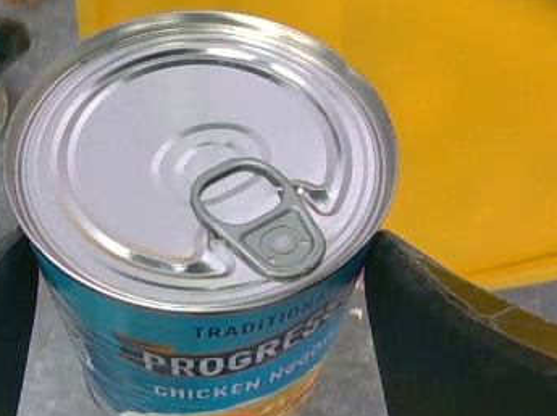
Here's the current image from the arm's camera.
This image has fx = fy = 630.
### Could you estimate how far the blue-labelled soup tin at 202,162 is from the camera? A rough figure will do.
About 133 mm

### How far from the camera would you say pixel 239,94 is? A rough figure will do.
About 142 mm

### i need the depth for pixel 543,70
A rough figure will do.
About 261 mm

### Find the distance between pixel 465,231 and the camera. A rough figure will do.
About 438 mm

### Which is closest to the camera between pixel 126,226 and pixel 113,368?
Pixel 126,226

